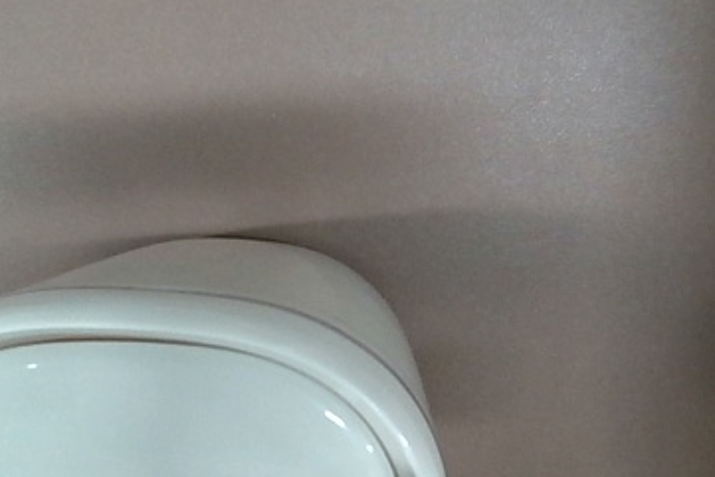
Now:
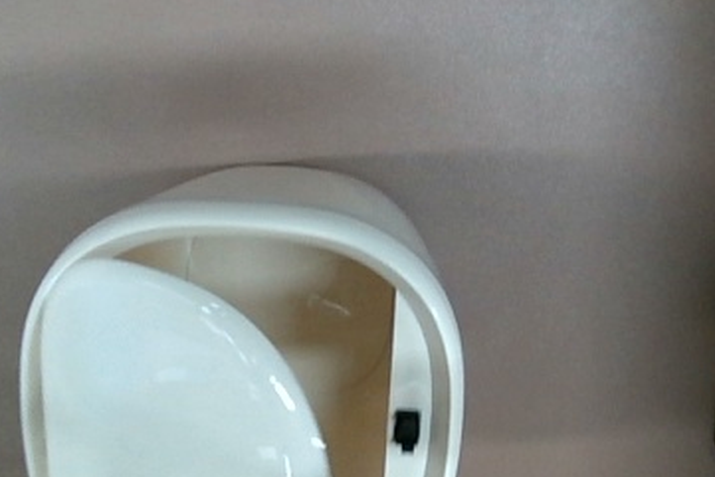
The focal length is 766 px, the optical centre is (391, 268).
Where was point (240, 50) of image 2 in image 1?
[175, 98]
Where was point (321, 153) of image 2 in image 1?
[276, 219]
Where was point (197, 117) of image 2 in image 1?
[124, 179]
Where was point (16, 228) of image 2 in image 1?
out of view
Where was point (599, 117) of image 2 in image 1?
[611, 171]
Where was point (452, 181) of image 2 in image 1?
[435, 250]
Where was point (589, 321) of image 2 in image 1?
[606, 416]
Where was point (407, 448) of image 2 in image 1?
out of view
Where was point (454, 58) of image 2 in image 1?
[434, 103]
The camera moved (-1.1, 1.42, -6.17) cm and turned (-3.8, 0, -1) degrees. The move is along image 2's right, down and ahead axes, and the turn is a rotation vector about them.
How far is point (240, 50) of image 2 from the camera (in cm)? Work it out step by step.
Match in image 1: (175, 98)
Lens distortion: small
Corrected for the turn = (175, 98) rotated by (3.8, 0, 1) degrees = (175, 40)
Parallax in x = 175 - 240 = -65 px
Pixels from centre = 175 - 391 = -216 px
Depth = (focal length · move right - pixels from centre · move ahead) / parallax = (766 · (-1.1) - (-216) · (-6.17)) / (-65) = (-842.6 - 1332.72) / (-65) = -2175.32 / (-65) = 33.5 cm
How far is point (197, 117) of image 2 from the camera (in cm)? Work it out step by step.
Match in image 1: (124, 179)
Lens distortion: small
Corrected for the turn = (124, 179) rotated by (3.8, 0, 1) degrees = (123, 122)
Parallax in x = 123 - 197 = -74 px
Pixels from centre = 123 - 391 = -268 px
Depth = (focal length · move right - pixels from centre · move ahead) / parallax = (766 · (-1.1) - (-268) · (-6.17)) / (-74) = (-842.6 - 1653.56) / (-74) = -2496.16 / (-74) = 33.7 cm
